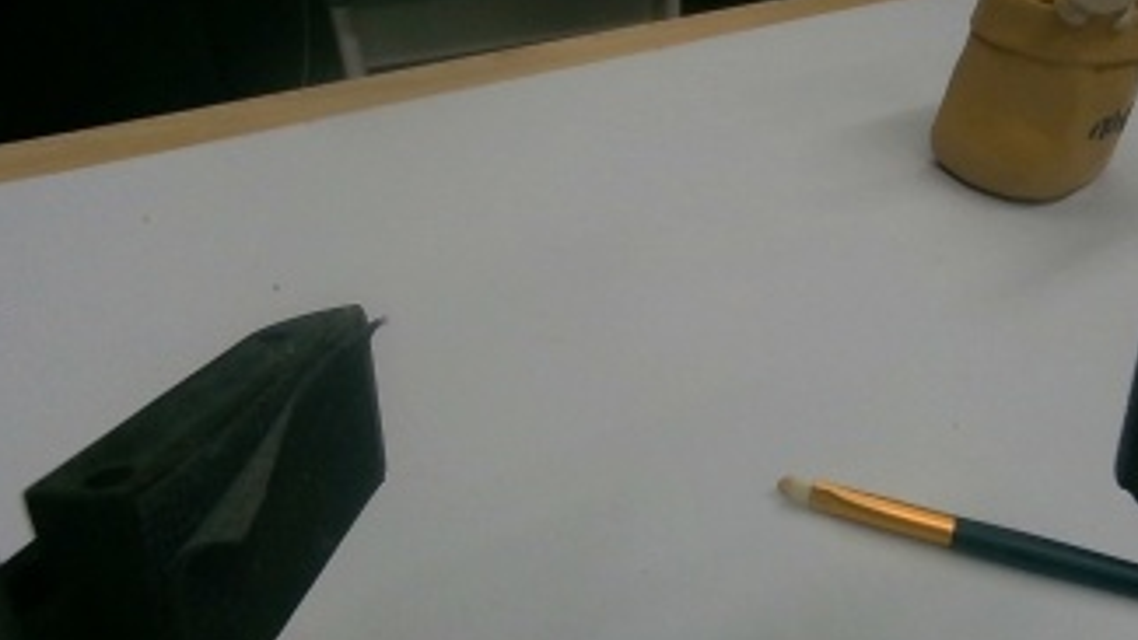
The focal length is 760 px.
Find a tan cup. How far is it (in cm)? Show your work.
Pixel: (1048, 75)
Edge pixels: (963, 49), (1132, 107)
Size in the image = sqrt((1132 - 963)^2 + (107 - 49)^2) = 179 px
True size: about 7.1 cm
Distance = focal length * true size / size in the image = 760 * 7.1 / 179 = 30.1 cm
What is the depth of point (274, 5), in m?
1.533
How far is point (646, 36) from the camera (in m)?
0.525
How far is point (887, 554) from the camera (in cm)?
18.7
